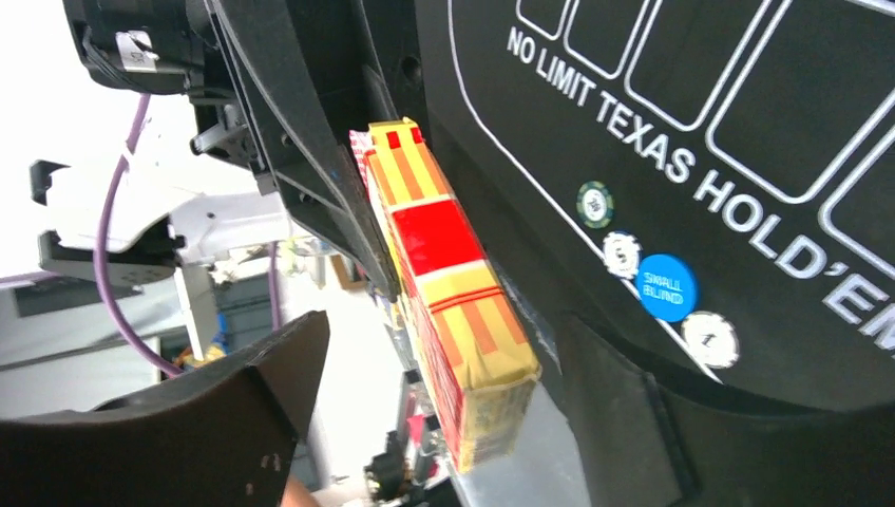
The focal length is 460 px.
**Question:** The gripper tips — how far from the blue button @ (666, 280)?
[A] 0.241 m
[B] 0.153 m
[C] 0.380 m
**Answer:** A

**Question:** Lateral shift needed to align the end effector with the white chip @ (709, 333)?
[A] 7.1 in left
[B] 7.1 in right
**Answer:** B

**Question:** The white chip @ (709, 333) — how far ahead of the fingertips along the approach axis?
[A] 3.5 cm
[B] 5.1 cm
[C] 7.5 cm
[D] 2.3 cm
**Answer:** C

